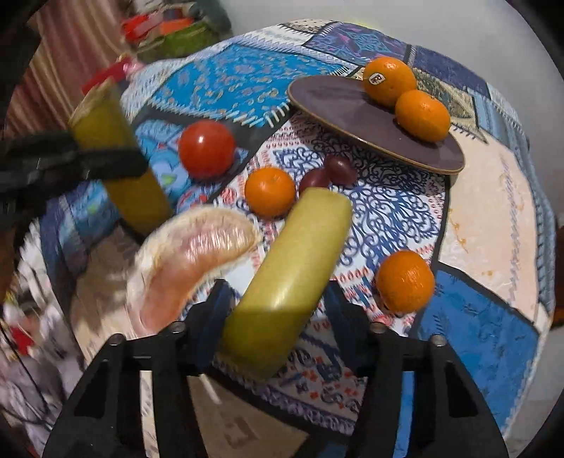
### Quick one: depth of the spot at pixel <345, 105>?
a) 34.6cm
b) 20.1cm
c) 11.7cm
b

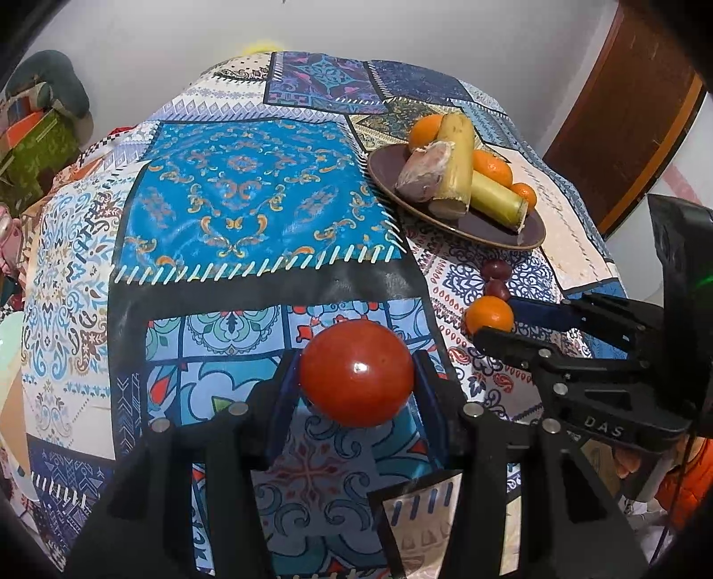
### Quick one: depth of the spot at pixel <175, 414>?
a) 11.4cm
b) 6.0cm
a

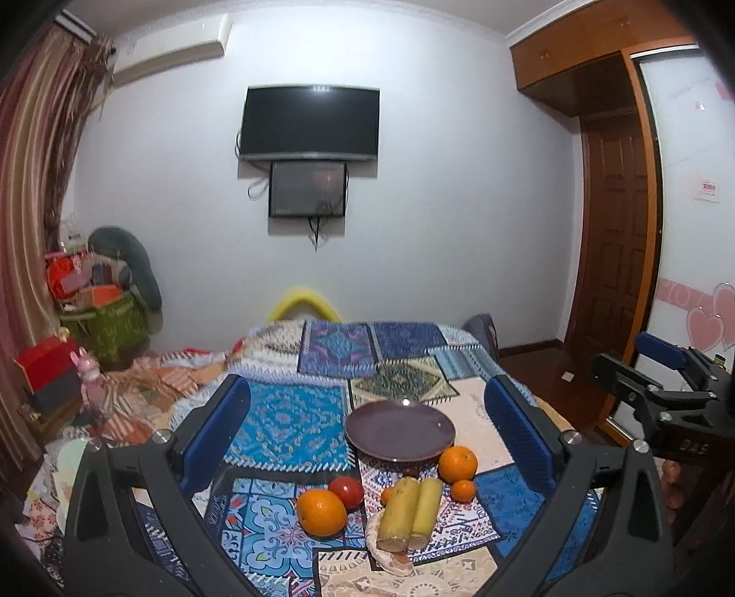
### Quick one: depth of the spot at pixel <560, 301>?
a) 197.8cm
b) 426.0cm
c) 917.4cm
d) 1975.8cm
a

